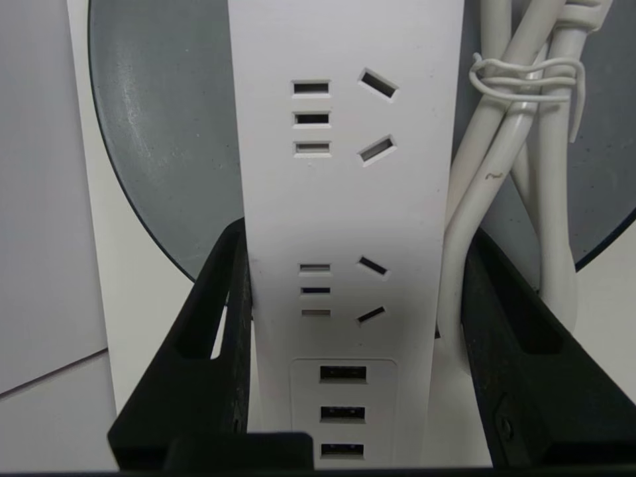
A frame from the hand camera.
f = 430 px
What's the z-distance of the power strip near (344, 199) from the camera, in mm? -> 98 mm
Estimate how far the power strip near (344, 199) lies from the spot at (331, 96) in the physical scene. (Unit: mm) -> 23 mm
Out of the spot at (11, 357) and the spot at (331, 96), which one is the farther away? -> the spot at (11, 357)
